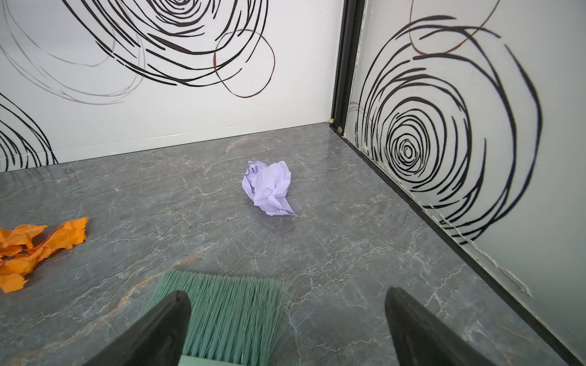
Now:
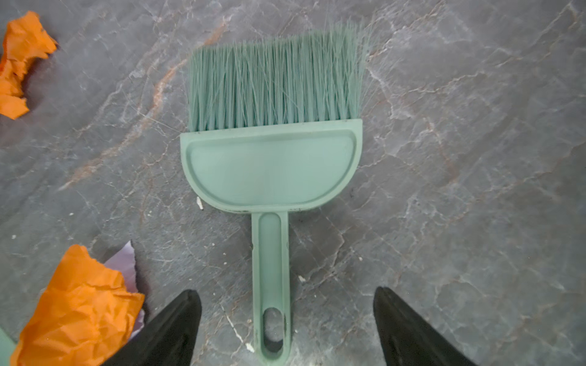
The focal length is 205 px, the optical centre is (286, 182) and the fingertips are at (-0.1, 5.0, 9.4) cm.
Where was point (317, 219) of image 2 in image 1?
out of view
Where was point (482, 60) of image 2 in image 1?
[374, 328]
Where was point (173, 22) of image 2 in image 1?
[168, 243]
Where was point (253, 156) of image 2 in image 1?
out of view
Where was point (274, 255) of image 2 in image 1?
out of view
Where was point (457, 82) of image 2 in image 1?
[354, 345]
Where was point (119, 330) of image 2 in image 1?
out of view
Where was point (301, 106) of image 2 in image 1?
[223, 343]
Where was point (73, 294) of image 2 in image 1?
out of view
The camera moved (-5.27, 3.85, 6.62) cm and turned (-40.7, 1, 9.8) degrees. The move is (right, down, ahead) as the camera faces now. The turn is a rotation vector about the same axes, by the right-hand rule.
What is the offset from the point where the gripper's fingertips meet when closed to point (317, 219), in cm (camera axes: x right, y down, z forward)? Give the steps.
Match in image 1: out of view, so can't triangulate
Depth ~ 13.0 cm
Right of the camera ~ 2.0 cm
Down from the camera ~ 2.2 cm
Offset = (right, down, depth) - fingertips = (2.0, 2.2, 13.0) - (-0.1, 5.0, 9.4) = (2.1, -2.8, 3.6) cm
Between the fingers? no
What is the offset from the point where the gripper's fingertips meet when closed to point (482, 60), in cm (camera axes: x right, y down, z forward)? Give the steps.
Match in image 1: (374, 328)
Lens distortion: small
Corrected for the turn = (374, 328) rotated by (40.7, -1, -9.8) degrees = (364, 150)
Parallax in x = 364 - 482 = -118 px
Pixels from centre = 364 - 286 = 78 px
Depth = (focal length * move right - pixels from centre * move ahead) / parallax = (205 * (-5.27) - 78 * 6.62) / (-118) = (-1080.35 - 516.36) / (-118) = -1596.71 / (-118) = 13.5 cm
Right of the camera ~ 13.0 cm
Down from the camera ~ -7.5 cm
Offset = (right, down, depth) - fingertips = (13.0, -7.5, 13.5) - (-0.1, 5.0, 9.4) = (13.1, -12.5, 4.1) cm
Between the fingers? no
